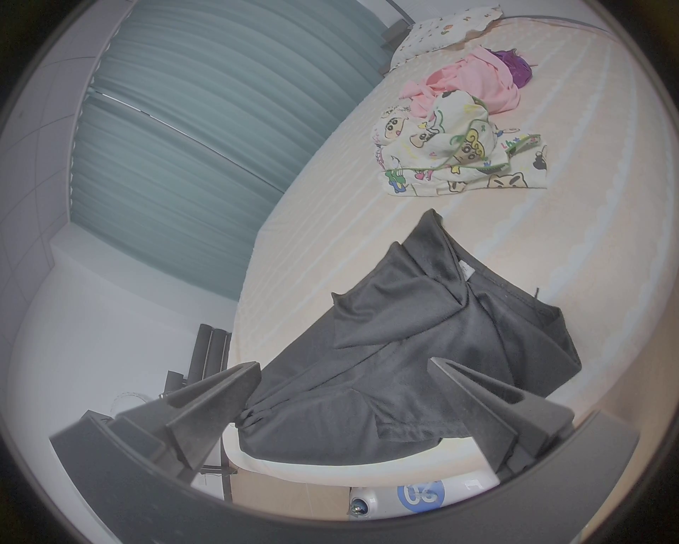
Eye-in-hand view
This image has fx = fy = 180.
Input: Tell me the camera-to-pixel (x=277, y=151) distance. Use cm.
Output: Roughly 130.2 centimetres.
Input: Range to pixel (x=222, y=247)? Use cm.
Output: Roughly 177.0 centimetres.
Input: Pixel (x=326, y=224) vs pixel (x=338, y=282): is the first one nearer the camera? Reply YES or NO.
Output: NO.
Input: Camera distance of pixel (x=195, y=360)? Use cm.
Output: Roughly 152.1 centimetres.
